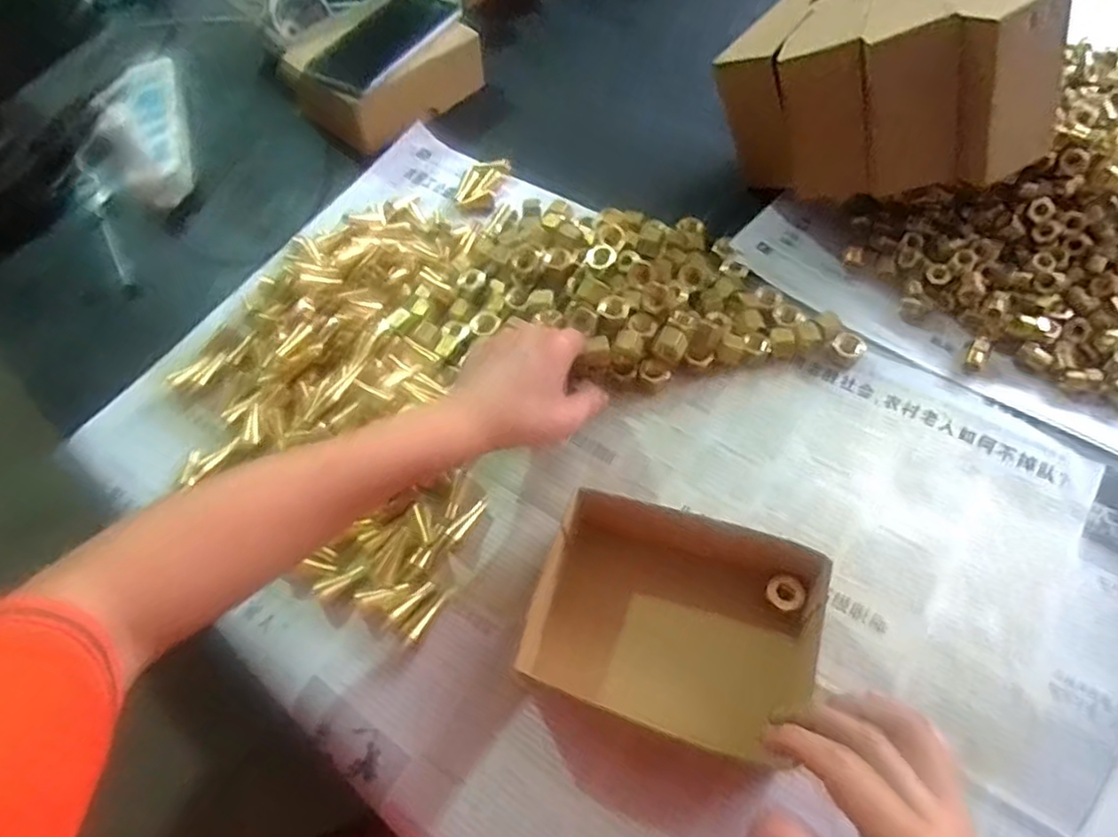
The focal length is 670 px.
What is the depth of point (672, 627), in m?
0.387
